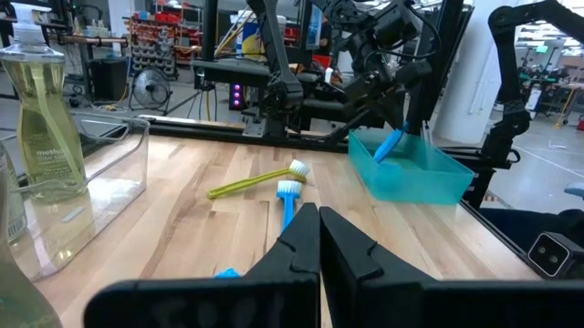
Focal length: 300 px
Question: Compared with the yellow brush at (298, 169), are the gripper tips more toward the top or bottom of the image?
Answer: Bottom

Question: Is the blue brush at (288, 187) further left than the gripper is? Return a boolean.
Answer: True

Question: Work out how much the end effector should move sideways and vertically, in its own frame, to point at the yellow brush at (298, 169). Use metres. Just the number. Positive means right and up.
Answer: -0.004, -0.141

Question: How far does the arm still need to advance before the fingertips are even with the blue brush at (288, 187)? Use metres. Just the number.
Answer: 0.335

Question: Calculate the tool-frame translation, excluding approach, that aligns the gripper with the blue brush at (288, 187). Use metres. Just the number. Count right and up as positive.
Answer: -0.021, -0.137

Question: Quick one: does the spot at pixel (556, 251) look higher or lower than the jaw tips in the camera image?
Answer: Lower

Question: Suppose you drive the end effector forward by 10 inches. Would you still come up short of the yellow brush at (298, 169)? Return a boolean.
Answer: True

